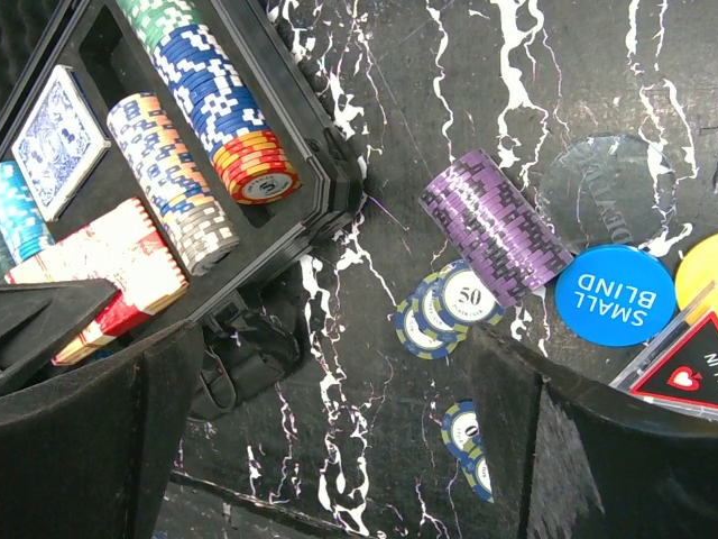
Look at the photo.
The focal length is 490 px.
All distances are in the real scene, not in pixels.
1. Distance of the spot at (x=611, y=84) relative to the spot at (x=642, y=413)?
~19.2 cm
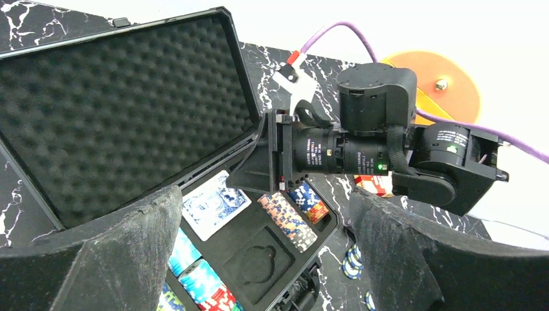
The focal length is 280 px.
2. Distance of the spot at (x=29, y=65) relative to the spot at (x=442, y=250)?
~38.3 cm
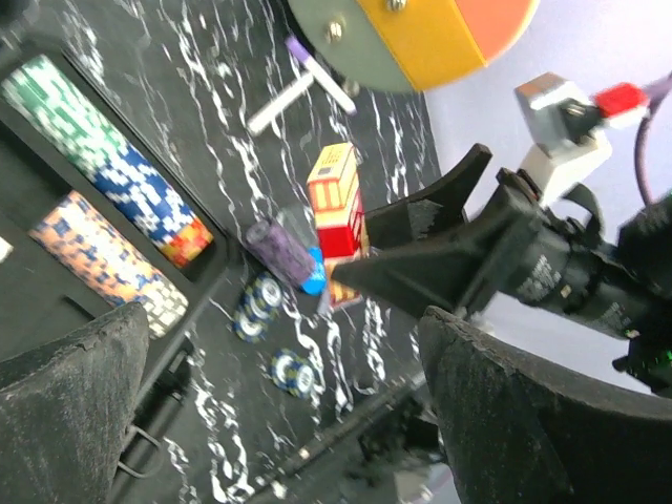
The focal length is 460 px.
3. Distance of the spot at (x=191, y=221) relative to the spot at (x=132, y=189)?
~4.7 cm
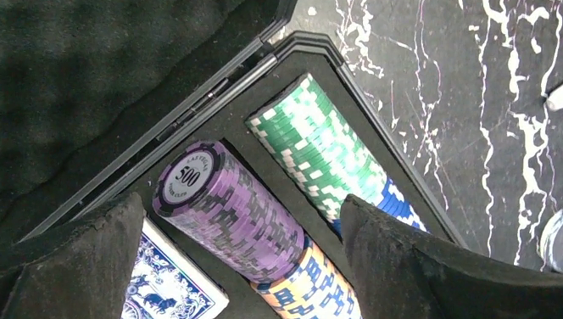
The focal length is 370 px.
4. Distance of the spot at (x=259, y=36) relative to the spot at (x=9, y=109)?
~10.8 cm
